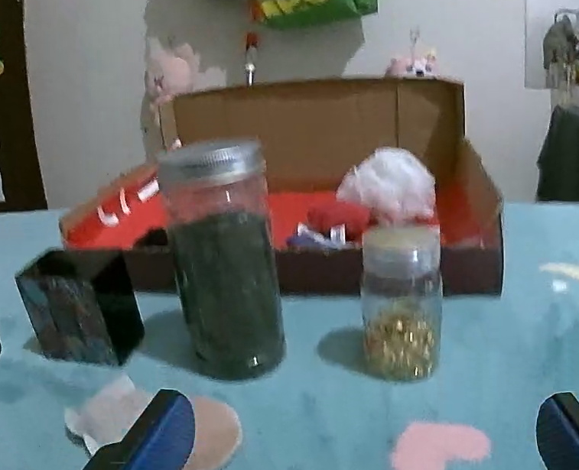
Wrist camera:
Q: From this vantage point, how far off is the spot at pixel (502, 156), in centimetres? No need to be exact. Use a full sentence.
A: The distance from the camera to the spot at pixel (502, 156) is 131cm.
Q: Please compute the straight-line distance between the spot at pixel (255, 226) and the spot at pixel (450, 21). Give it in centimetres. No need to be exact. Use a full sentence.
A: The 3D distance between the spot at pixel (255, 226) and the spot at pixel (450, 21) comes to 124cm.
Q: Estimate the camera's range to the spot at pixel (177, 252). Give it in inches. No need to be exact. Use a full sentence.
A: The z-distance from the camera to the spot at pixel (177, 252) is 9in.
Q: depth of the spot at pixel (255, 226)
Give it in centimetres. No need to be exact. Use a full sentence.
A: From the viewpoint of this photo, the spot at pixel (255, 226) is 24cm away.
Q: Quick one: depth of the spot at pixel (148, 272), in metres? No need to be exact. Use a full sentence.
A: From the lens, the spot at pixel (148, 272) is about 0.36m away.
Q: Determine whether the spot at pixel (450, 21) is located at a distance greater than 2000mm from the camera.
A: no
